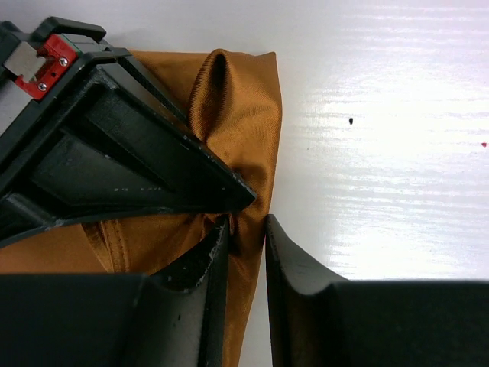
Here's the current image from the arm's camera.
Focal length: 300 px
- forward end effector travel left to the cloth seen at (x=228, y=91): 0.04 m
